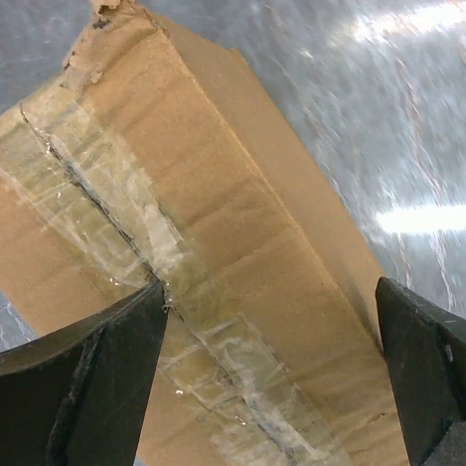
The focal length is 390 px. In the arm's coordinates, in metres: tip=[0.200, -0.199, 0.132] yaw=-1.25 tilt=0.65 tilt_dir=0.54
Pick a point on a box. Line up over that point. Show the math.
Box: pixel (153, 164)
Spot straight below the gripper: (272, 288)
Error right in the picture ≈ -0.037 m
Error up in the picture ≈ 0.047 m
Picture right, in the arm's axes = (cos(yaw), sin(yaw)) = (cos(-1.25), sin(-1.25)) = (0.315, -0.949)
Picture up, in the arm's axes = (-sin(yaw), cos(yaw)) = (0.949, 0.315)
Move = error right × picture right + error up × picture up = -0.037 × (0.315, -0.949) + 0.047 × (0.949, 0.315) = (0.033, 0.050) m
Target = tip + move = (0.200, -0.199) + (0.033, 0.050) = (0.233, -0.149) m
Length of the move = √(0.033² + 0.050²) = 0.060 m
Already lined up (within 0.02 m)? 0.060 ≥ 0.02, so no
